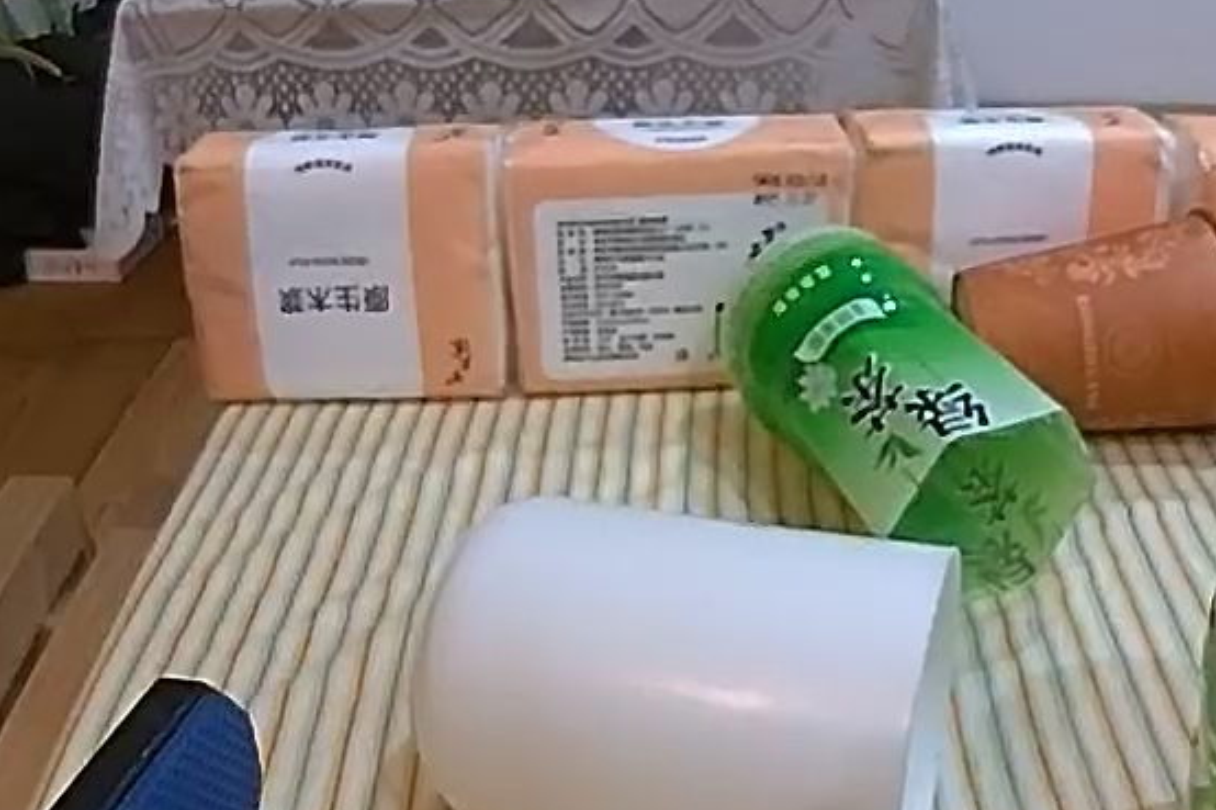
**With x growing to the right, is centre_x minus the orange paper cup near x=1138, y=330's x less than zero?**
Yes.

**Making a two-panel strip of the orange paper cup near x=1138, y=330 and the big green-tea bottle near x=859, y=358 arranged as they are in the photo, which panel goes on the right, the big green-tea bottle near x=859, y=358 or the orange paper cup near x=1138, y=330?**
The orange paper cup.

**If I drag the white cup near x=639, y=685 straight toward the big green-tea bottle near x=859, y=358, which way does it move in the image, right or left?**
Right.

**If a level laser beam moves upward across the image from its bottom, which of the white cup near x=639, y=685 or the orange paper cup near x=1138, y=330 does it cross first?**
The white cup.

